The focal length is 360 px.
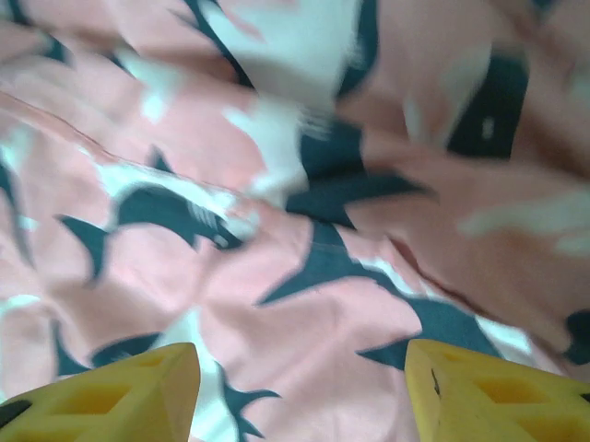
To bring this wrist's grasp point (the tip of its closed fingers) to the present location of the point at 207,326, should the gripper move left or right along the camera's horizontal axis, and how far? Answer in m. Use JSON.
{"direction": "left", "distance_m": 0.045}

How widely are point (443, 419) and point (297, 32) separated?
0.15 m

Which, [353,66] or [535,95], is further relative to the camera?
[353,66]

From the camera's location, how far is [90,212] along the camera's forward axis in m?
0.20

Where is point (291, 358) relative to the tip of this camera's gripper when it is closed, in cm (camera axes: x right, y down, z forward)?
(-0.4, 2.8, 7.3)

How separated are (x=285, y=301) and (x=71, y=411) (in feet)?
0.35

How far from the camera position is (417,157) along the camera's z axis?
13.7 centimetres

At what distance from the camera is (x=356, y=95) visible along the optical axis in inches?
6.07

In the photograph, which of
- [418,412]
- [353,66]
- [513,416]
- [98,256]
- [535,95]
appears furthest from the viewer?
[98,256]

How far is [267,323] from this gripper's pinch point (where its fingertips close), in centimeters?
7.8

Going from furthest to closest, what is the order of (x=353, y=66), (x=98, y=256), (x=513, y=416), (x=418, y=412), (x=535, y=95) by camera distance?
1. (x=98, y=256)
2. (x=353, y=66)
3. (x=535, y=95)
4. (x=418, y=412)
5. (x=513, y=416)

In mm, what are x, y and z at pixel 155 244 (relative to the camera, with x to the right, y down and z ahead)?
(-76, 13, 191)

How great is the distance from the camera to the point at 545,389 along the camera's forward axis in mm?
65

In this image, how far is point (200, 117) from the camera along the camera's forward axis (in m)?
0.16

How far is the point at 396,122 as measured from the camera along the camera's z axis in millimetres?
150

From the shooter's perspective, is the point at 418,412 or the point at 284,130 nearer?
the point at 418,412

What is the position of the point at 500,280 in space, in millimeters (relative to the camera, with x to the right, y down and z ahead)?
(75, 22, 132)

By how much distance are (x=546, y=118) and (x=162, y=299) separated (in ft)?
0.64

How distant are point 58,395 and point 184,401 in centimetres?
2.8

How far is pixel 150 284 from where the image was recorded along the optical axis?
0.20 meters

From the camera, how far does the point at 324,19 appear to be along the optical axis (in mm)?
154

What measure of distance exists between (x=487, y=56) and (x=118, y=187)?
0.585ft

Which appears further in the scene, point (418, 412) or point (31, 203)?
point (31, 203)

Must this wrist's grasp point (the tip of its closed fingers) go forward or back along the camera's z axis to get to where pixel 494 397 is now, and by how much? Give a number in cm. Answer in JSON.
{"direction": "back", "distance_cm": 2.1}

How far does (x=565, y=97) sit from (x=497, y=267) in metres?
0.07

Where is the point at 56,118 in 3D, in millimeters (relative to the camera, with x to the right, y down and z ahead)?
(-134, -57, 198)

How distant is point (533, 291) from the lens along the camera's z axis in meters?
0.13
